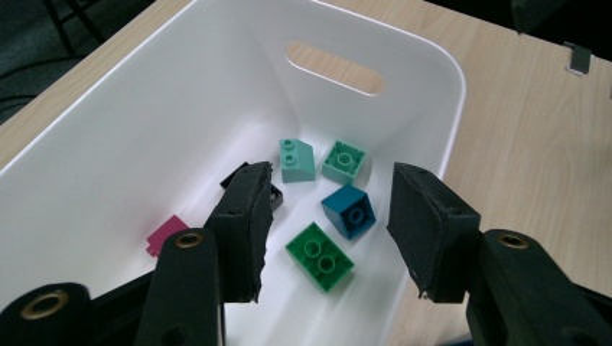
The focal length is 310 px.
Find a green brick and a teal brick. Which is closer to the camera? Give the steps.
Green brick: at (315, 253), depth ≈ 25.1 cm
Teal brick: at (298, 170), depth ≈ 28.1 cm
Comparison: 25.1 < 28.1
Closer to the camera: green brick
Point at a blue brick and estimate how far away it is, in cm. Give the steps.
Position in the image: (347, 206)
Opposite edges: (337, 190), (364, 231)
Apparent size = √((364 − 337)² + (231 − 190)²) = 49 px
True size ≈ 4.2 cm
Distance from the camera = focal length × true size ÷ apparent size = 310 × 4.2 ÷ 49 = 26.6 cm
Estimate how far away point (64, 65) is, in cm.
128.0
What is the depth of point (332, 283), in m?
0.242
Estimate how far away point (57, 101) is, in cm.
35.6
